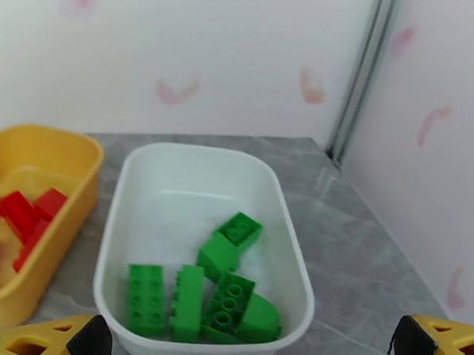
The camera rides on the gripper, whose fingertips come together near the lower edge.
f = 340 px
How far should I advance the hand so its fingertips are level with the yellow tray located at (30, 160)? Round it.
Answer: I'd say 27cm.
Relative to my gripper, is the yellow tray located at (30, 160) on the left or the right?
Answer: Looks like left.
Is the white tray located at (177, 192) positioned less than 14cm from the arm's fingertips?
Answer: No.
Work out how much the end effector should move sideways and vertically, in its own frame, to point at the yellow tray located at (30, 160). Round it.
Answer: It's 28cm left and 7cm down in the gripper's frame.
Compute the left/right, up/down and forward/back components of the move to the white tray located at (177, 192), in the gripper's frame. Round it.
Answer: The TCP reaches the white tray located at (177, 192) after a tool-frame translation of 9cm left, 12cm down and 29cm forward.
